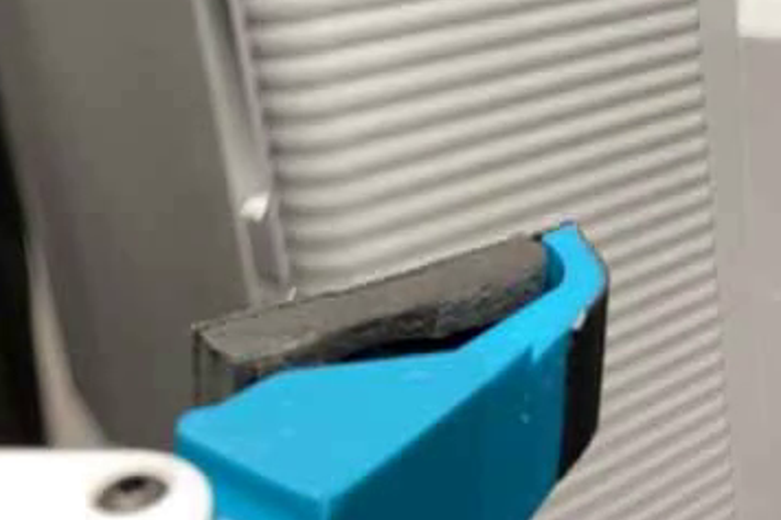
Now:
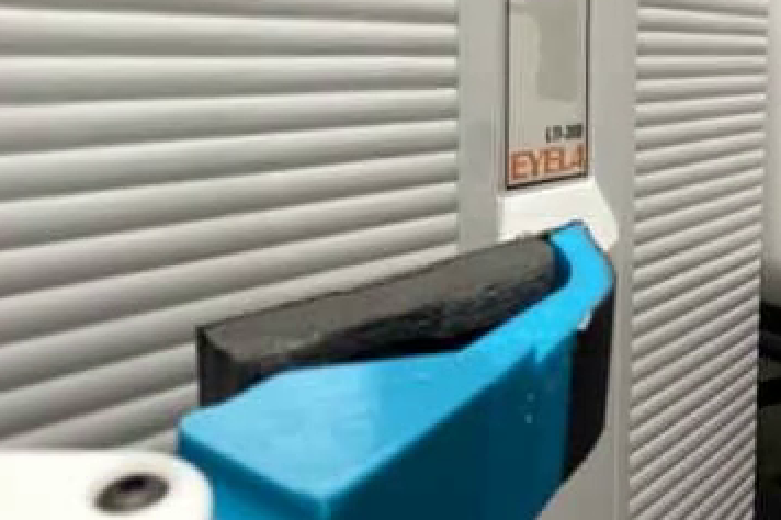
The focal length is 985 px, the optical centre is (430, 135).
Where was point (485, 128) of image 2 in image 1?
out of view
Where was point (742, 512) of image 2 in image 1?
out of view
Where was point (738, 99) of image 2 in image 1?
out of view
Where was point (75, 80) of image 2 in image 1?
out of view
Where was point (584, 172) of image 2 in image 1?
out of view
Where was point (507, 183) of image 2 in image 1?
out of view
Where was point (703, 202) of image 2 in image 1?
out of view
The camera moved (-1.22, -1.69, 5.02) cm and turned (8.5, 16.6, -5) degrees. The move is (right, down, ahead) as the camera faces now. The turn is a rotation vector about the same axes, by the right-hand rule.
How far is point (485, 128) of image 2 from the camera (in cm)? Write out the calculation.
Same point in image 1: out of view, so can't triangulate
Estimated depth ≈ 23.7 cm
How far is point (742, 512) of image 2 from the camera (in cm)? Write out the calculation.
Same point in image 1: out of view, so can't triangulate
Estimated depth ≈ 37.7 cm
